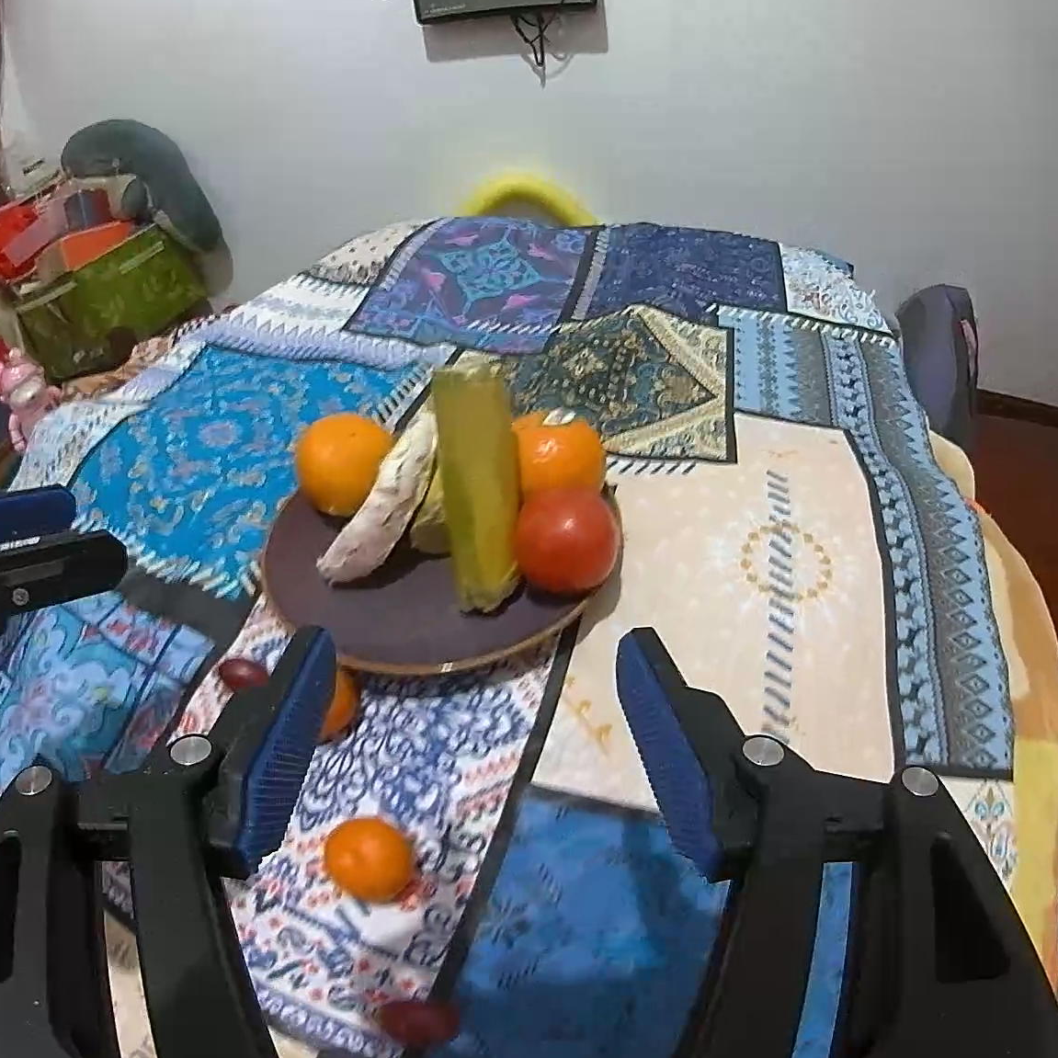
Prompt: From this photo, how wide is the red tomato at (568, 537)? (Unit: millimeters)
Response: 48 mm

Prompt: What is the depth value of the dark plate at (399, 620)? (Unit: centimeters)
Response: 27.7 cm

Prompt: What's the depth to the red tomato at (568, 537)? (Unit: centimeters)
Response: 24.5 cm

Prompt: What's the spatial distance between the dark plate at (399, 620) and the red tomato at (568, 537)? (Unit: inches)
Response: 3.7 in

